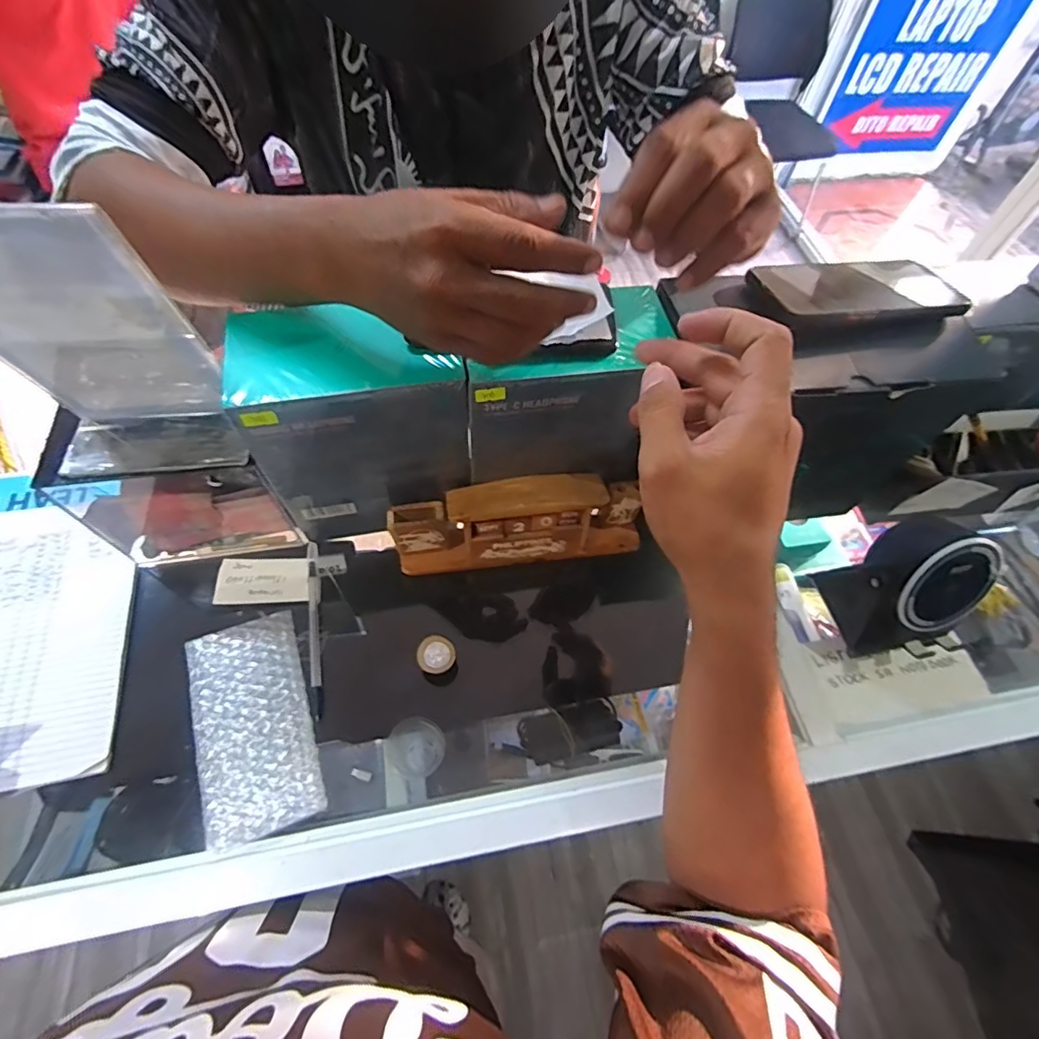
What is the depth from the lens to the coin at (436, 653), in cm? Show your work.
Opposite edges: (436, 634), (436, 676)
Real size parallel to the image plane: about 3.5 cm
Apparent size = 676 - 634 = 42 px
Focal length: about 520 px
Depth = focal length * real size / apparent size = 520 * 3.5 / 42 = 43.3 cm
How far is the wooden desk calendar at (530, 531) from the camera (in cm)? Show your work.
Opposite edges: (388, 533), (641, 506)
Real size parallel to the image plane: about 23.6 cm
Apparent size = sqrt((641 - 388)^2 + (533 - 506)^2) = 254 px
Depth = focal length * real size / apparent size = 520 * 23.6 / 254 = 48.3 cm
